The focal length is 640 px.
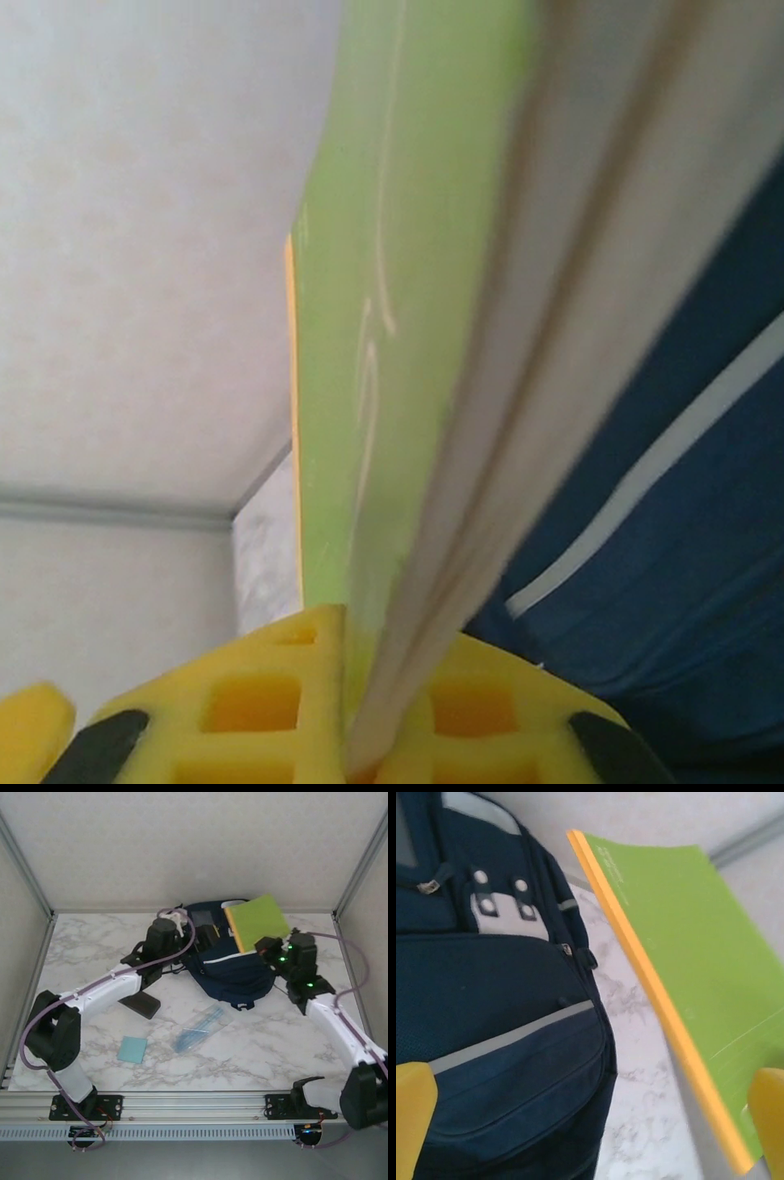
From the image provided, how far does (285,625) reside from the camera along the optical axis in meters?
0.08

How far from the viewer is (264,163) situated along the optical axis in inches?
17.75

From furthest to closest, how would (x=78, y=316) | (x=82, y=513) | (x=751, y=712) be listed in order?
(x=82, y=513) → (x=78, y=316) → (x=751, y=712)

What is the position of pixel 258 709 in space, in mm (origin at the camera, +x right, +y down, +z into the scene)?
(-15, 36, 71)

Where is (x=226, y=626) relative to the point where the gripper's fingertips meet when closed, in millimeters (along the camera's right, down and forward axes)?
(-215, 273, 734)

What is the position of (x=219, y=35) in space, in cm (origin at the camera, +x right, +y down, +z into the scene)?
(-10.3, -21.3, 37.3)

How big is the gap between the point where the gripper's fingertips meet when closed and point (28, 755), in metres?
0.09

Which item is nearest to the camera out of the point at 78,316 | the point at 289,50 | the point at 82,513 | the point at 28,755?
the point at 28,755

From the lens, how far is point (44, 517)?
77.2 centimetres

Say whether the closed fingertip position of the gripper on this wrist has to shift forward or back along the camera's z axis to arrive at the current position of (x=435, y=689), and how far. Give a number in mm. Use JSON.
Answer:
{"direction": "back", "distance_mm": 23}

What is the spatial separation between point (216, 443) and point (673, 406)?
0.58m

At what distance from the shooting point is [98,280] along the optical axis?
50.8 cm

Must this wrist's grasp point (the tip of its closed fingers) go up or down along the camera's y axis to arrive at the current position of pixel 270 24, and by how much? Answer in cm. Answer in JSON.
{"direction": "up", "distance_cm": 25.4}

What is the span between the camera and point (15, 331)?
0.54 metres

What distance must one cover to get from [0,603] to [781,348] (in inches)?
31.63

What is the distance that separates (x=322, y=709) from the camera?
6.4 cm

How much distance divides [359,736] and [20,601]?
819 millimetres

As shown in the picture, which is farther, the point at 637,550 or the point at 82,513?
the point at 82,513

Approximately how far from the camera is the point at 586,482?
0.28 metres

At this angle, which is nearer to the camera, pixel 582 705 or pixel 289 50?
pixel 582 705

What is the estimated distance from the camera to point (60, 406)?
0.63m

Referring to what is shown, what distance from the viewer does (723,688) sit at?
231 millimetres

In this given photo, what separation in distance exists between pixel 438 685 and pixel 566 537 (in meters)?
0.22

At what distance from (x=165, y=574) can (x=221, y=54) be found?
654mm

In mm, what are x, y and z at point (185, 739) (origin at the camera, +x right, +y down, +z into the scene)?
(-19, 32, 58)

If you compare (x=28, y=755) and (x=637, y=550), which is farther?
(x=637, y=550)

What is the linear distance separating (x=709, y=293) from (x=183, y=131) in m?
0.34
